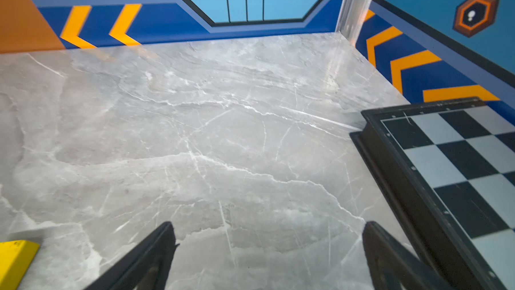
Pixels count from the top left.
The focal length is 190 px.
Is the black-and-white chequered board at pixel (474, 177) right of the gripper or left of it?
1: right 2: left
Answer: 1: right
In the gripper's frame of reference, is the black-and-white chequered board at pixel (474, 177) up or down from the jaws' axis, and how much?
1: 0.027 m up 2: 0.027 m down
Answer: 2: 0.027 m down
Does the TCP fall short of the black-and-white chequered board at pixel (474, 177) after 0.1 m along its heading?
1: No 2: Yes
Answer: 1: No
